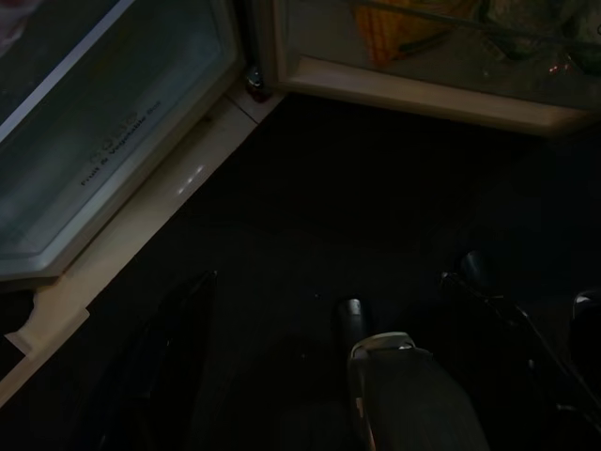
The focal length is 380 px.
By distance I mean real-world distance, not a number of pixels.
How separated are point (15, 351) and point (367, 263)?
0.560 meters

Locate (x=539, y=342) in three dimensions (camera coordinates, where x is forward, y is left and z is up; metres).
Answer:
(0.074, -0.046, -0.023)

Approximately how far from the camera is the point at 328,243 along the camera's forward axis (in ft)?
1.967

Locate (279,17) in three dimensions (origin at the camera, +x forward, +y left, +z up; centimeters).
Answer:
(38.5, 2.4, 21.0)

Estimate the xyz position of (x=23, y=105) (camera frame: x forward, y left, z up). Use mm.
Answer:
(315, 231, 98)

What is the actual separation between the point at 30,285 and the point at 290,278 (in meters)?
0.366

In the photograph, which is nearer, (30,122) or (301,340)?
(30,122)

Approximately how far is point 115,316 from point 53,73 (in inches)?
15.03

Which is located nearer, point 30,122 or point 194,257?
point 30,122

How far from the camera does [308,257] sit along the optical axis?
59.7 cm

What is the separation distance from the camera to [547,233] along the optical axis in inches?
24.13

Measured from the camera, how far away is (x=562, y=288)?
1.975ft

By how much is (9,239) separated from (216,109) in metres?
0.331

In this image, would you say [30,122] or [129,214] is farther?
[129,214]

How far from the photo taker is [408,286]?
599 millimetres

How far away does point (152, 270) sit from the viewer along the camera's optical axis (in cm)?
59.0

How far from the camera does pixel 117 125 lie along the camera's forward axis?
473 mm

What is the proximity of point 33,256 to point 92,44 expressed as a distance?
1.115ft

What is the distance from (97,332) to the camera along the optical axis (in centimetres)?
58.0

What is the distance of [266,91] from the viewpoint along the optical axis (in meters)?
0.596

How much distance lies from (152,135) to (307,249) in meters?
0.279
